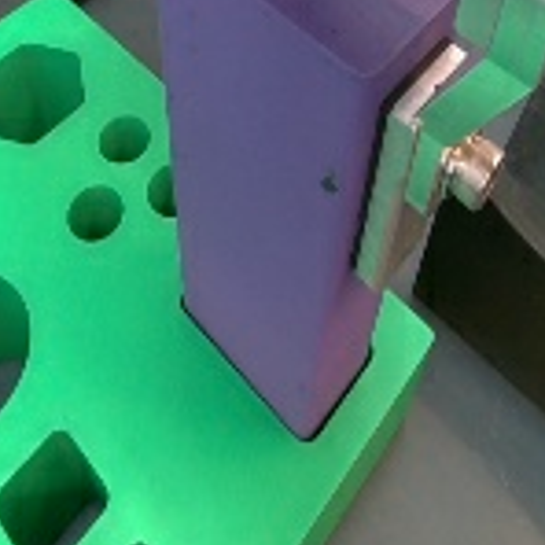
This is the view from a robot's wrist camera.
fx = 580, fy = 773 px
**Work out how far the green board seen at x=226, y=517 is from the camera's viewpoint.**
17 centimetres

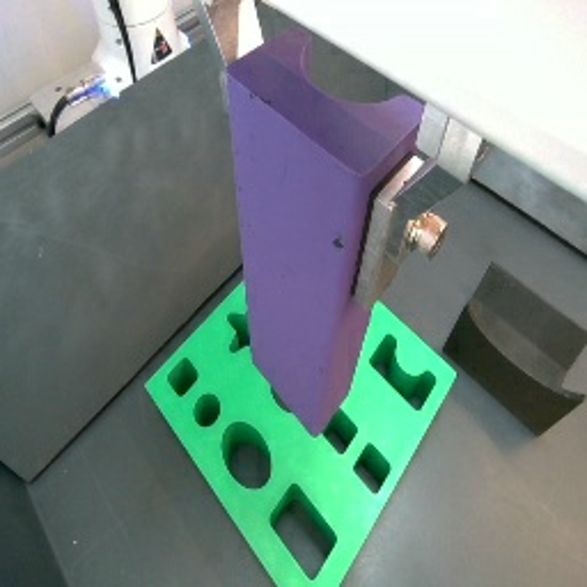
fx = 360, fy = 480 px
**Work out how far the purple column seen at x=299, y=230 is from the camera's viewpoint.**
14 centimetres

